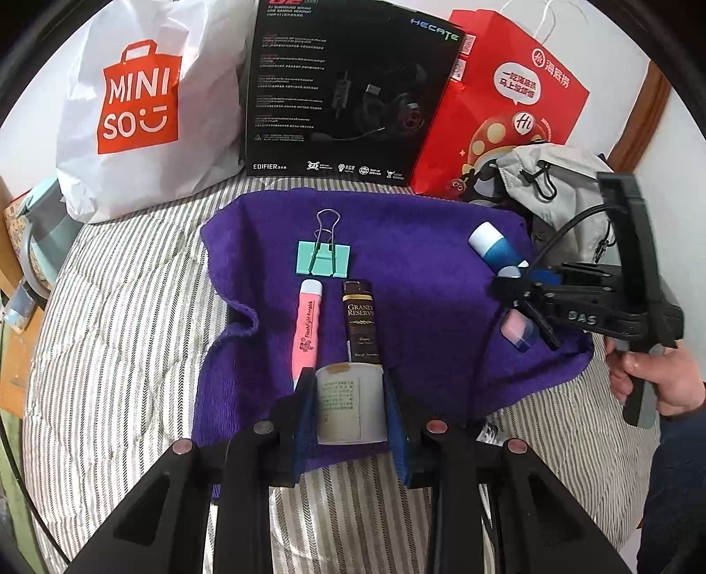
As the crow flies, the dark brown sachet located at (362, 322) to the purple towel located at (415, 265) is 92 mm.
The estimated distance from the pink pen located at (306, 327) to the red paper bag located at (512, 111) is 335 mm.
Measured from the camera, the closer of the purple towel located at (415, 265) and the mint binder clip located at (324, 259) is the mint binder clip.
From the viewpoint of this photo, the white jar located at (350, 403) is 97 mm away.
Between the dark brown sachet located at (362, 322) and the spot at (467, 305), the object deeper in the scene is the spot at (467, 305).
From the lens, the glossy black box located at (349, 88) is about 213 mm away.
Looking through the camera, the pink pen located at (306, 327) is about 179 mm away.
